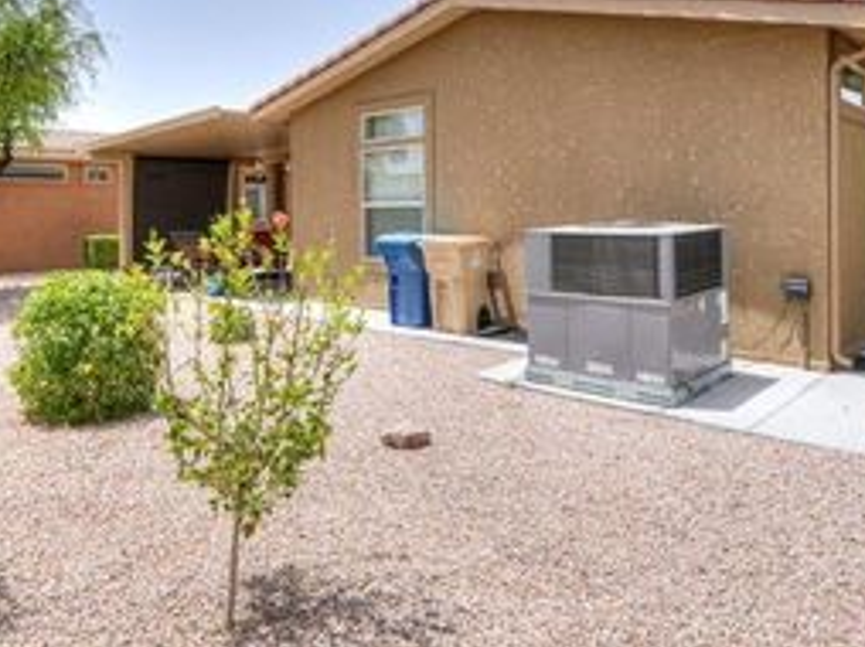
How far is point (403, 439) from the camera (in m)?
5.090
